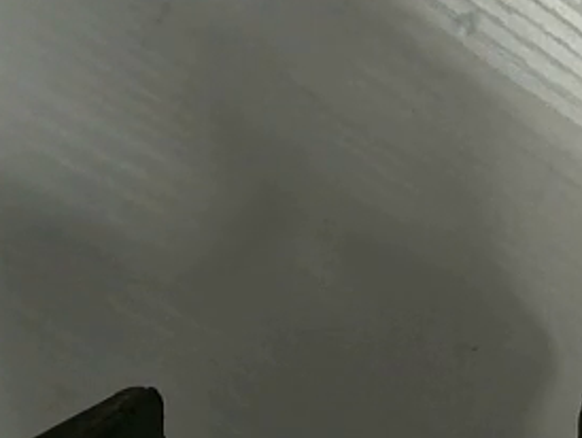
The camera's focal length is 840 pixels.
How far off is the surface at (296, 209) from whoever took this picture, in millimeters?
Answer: About 153 millimeters
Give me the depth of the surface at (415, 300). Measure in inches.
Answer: About 6.2 inches
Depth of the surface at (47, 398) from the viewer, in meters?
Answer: About 0.169 meters
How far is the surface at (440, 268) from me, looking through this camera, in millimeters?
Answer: About 155 millimeters
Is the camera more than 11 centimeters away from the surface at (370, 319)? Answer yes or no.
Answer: Yes
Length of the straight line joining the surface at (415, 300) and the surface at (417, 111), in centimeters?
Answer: About 3.6 centimeters
